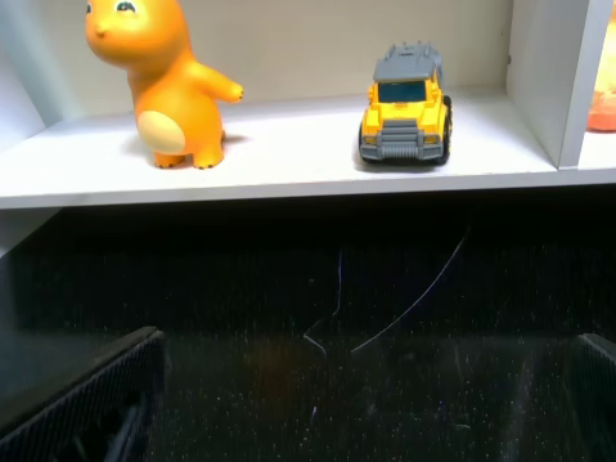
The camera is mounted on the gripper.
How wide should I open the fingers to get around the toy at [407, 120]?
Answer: 61mm
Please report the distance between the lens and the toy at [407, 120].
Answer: 287mm
